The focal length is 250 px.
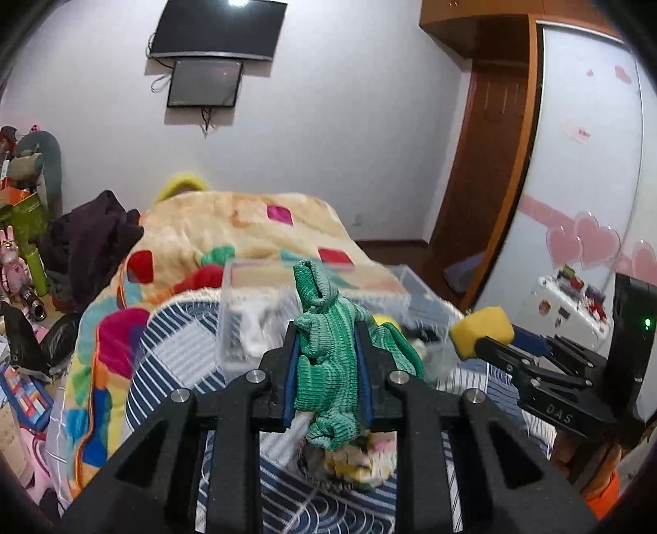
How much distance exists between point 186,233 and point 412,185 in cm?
189.7

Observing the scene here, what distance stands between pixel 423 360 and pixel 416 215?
2.199 meters

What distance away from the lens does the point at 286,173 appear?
151.7 centimetres

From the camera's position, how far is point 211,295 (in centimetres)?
33.5

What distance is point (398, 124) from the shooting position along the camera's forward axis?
1661 mm

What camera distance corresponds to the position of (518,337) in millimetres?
189

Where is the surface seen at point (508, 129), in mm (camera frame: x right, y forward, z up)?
(1423, 1415, 1082)

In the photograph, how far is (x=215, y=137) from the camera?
3.945 ft

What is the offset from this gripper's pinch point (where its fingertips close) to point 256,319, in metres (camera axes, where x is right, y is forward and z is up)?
(-0.066, 0.090, -0.015)

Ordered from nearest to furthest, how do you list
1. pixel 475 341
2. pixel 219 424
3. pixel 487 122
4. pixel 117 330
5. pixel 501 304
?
pixel 219 424
pixel 475 341
pixel 117 330
pixel 501 304
pixel 487 122

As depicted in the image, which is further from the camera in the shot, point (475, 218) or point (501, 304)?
point (475, 218)

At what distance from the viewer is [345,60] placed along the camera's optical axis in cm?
123.8

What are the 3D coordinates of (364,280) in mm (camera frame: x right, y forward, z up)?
(51, 357, -21)

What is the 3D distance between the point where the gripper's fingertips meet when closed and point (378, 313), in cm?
26.0

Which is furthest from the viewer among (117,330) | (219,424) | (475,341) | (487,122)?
(487,122)

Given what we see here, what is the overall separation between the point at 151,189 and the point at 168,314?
1.315 m

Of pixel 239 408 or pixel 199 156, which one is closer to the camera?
pixel 239 408

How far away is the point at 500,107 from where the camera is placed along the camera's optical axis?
1415 mm

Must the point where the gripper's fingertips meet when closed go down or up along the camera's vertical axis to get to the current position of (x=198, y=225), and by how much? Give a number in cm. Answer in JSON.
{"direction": "up", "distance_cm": 14.8}

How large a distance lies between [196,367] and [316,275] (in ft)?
0.638

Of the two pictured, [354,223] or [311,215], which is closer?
[311,215]

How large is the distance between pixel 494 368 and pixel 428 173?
2.093 m

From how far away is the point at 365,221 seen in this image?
2007 millimetres

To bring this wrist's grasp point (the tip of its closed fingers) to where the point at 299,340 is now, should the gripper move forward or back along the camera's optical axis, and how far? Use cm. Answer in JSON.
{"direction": "back", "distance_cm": 2.9}

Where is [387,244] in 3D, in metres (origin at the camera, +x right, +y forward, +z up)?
(0.527, 2.248, 0.191)

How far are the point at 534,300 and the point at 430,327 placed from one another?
0.695 metres

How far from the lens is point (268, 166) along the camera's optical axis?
4.724 feet
